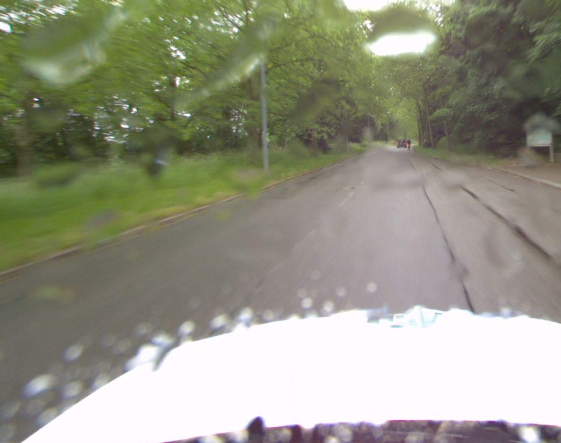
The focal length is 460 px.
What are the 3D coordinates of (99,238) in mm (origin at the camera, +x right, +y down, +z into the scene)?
(-2896, 192, 9075)

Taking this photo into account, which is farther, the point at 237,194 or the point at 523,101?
the point at 523,101

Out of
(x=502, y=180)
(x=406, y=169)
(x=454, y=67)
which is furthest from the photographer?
(x=454, y=67)

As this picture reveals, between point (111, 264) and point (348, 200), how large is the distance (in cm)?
628

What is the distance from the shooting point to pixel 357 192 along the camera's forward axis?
13.6 m

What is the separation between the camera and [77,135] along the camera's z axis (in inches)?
1465

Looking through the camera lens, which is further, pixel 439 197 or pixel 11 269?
pixel 439 197

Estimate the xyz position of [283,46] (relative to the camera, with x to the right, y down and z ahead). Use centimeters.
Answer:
(19, -970, 2570)

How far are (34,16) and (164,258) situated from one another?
226 inches

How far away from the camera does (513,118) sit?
21051 mm

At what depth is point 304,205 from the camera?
11836 mm

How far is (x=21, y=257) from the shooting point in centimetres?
762

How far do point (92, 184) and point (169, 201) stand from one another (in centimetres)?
251

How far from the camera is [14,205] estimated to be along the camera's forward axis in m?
11.5

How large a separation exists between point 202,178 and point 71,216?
8817 mm

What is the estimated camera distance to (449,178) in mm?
17427

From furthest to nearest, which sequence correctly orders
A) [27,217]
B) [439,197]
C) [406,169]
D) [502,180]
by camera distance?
[406,169]
[502,180]
[439,197]
[27,217]

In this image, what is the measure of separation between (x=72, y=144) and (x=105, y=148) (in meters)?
6.08

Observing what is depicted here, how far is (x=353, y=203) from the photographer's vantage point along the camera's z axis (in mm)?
11263

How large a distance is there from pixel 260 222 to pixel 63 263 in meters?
3.22

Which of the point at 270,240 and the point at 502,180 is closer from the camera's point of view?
the point at 270,240

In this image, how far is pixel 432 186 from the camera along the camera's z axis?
15025 millimetres

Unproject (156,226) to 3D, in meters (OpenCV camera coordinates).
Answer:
(-2.34, 0.02, 10.46)
